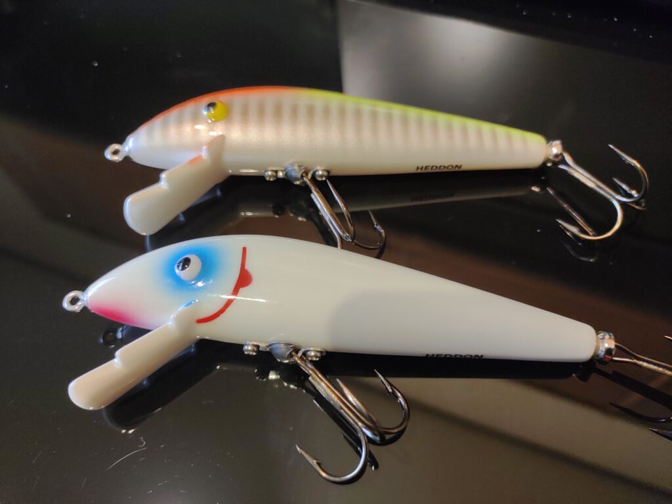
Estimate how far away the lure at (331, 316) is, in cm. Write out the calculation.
Edge pixels: (62, 304), (671, 373)
True size ≈ 13.9 cm
Apparent size = sqrt((671 - 62)^2 + (373 - 304)^2) = 613 px
Focal length ≈ 520 px
Depth = focal length * true size / apparent size = 520 * 13.9 / 613 = 11.8 cm
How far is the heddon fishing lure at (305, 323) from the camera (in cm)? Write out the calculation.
Edge pixels: (62, 304), (671, 373)
True size ≈ 13.9 cm
Apparent size = sqrt((671 - 62)^2 + (373 - 304)^2) = 613 px
Depth = focal length * true size / apparent size = 520 * 13.9 / 613 = 11.8 cm
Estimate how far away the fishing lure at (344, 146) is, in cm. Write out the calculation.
Edge pixels: (104, 157), (643, 167)
True size ≈ 15.1 cm
Apparent size = sqrt((643 - 104)^2 + (167 - 157)^2) = 539 px
Depth = focal length * true size / apparent size = 520 * 15.1 / 539 = 14.6 cm
